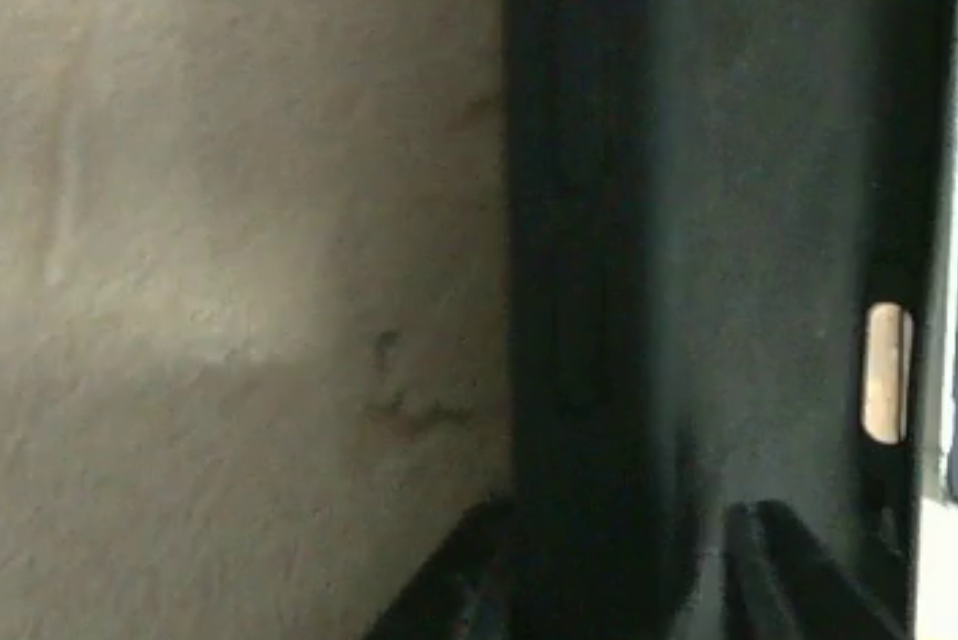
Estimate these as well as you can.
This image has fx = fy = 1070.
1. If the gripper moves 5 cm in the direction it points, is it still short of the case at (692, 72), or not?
no
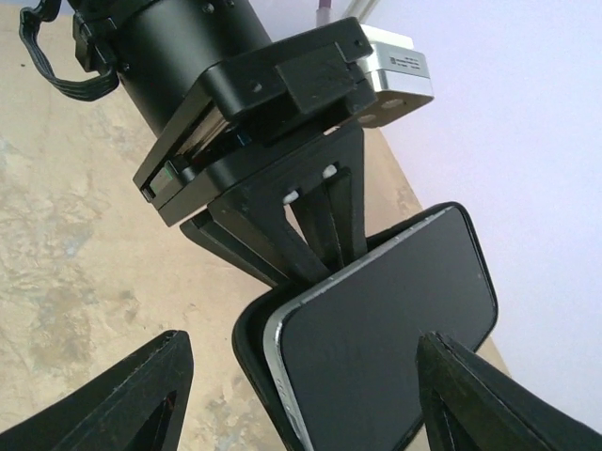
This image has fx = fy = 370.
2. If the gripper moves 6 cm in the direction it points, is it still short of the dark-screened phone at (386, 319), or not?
no
